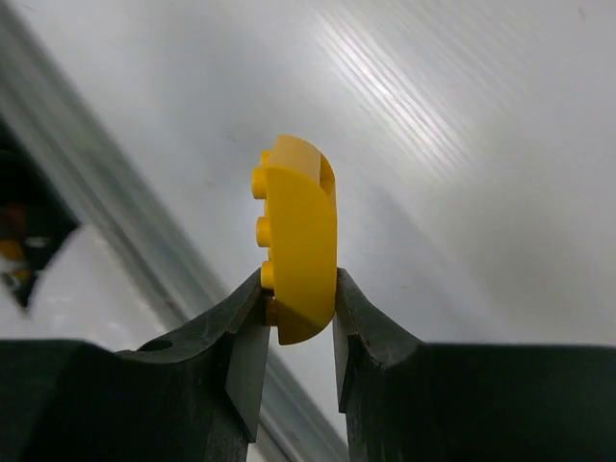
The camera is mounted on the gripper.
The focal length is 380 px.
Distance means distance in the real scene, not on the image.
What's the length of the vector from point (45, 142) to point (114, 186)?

About 3.7 inches

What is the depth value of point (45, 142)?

About 13.8 inches

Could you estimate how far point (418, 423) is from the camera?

About 1.5 inches

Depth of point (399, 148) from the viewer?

About 9.2 inches

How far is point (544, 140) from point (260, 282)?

About 7.0 inches

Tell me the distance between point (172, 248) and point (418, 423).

About 11.9 inches

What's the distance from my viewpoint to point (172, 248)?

About 12.2 inches

